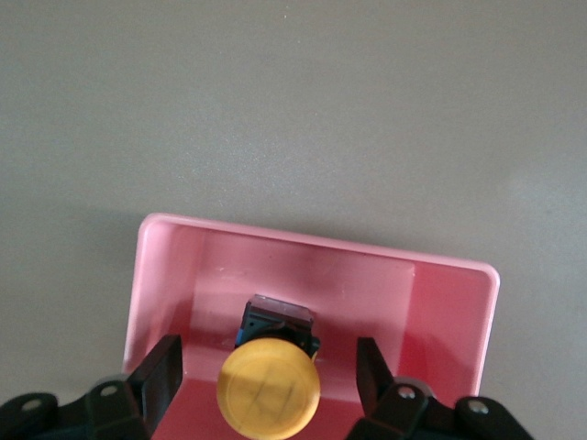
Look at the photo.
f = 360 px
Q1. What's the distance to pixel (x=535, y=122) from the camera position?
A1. 20.9 centimetres

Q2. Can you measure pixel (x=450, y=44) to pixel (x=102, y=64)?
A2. 20.2 centimetres

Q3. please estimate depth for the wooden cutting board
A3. Not in view

